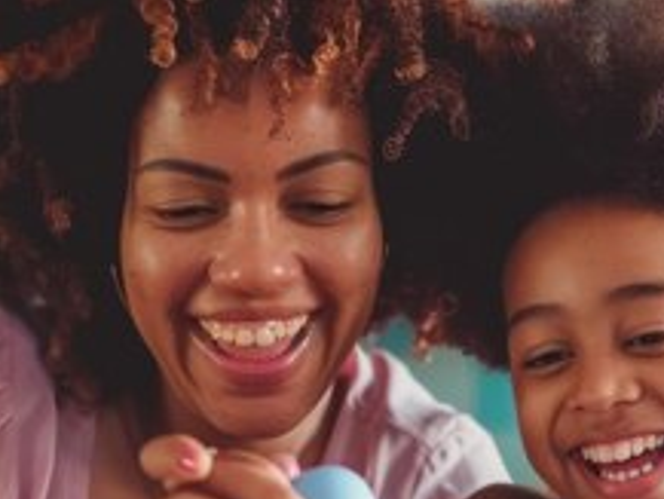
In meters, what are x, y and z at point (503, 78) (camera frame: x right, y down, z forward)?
(0.11, -0.11, 1.34)

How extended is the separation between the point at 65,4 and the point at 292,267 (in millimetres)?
259

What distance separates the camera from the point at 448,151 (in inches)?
52.9

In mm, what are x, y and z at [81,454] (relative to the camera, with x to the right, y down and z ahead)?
(-174, 142, 1388)

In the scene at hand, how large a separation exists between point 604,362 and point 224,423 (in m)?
0.24

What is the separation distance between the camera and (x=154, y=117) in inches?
50.1

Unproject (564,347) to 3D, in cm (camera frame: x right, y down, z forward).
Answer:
(15, 6, 127)

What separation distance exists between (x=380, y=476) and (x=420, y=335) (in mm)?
153

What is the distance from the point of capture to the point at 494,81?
1.34 meters

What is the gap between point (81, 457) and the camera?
1386mm

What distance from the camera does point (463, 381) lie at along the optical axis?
371cm

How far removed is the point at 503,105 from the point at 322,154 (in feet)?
0.53

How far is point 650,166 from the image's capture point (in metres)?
1.31

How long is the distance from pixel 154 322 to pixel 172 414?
0.20 meters

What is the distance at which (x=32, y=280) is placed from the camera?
146 centimetres

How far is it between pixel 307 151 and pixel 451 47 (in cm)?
15

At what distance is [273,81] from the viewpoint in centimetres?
123

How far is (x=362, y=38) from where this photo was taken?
1.28 meters
